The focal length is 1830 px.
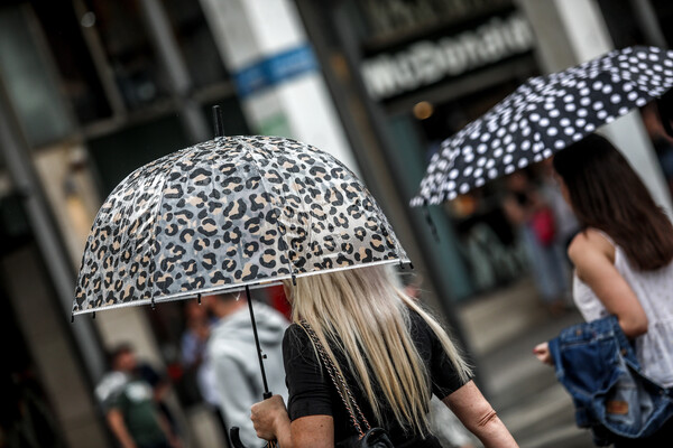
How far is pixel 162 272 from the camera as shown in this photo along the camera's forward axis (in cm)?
525

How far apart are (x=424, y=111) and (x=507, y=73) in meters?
1.27

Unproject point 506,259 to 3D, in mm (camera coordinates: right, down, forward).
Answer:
(2445, 508, 26344)

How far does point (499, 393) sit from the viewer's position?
18.5 meters

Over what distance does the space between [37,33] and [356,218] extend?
14804mm

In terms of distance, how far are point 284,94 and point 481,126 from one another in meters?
9.60

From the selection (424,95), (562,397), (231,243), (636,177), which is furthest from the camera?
(424,95)

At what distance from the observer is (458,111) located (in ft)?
79.8

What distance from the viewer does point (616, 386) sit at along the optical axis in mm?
7090

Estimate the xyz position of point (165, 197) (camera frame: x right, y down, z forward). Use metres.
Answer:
(-0.51, -0.08, 5.45)

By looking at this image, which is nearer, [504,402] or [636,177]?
[636,177]

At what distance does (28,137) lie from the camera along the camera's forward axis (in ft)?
63.7

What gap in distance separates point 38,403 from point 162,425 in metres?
2.30

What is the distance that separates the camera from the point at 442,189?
780 cm

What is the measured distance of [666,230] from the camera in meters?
7.09

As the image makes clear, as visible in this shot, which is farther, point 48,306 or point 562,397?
point 48,306

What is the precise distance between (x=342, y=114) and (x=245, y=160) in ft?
44.0

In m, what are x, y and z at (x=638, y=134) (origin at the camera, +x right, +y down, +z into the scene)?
(2.59, -0.76, 15.70)

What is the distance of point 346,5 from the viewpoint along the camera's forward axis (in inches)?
830

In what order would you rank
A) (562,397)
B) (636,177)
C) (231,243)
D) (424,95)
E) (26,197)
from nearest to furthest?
(231,243), (636,177), (562,397), (26,197), (424,95)

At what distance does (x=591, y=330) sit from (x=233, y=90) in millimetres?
12713

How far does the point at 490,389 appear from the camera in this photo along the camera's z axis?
19.0 m

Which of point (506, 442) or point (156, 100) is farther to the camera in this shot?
point (156, 100)
